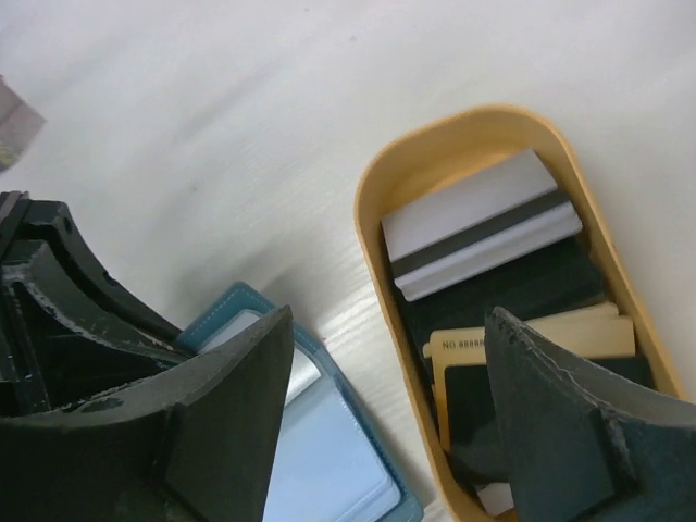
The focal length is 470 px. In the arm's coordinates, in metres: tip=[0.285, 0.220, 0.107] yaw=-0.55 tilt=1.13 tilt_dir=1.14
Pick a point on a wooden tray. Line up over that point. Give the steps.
Wooden tray: at (470, 140)
Spot straight below the gripper: (426, 332)
Error right in the image ~ 0.023 m
Error up in the image ~ 0.094 m
Image right, in the arm's axes = (cos(yaw), sin(yaw)) = (cos(-0.55), sin(-0.55)) = (0.853, -0.523)
Image up, in the arm's axes = (-sin(yaw), cos(yaw)) = (0.523, 0.853)
Move = error right * image right + error up * image up = 0.023 * (0.853, -0.523) + 0.094 * (0.523, 0.853) = (0.069, 0.068) m
New position = tip + move = (0.285, 0.220) + (0.069, 0.068) = (0.354, 0.288) m
Length of the move = sqrt(0.069**2 + 0.068**2) = 0.097 m
Already lined up (within 0.02 m)? 0.097 >= 0.02, so no
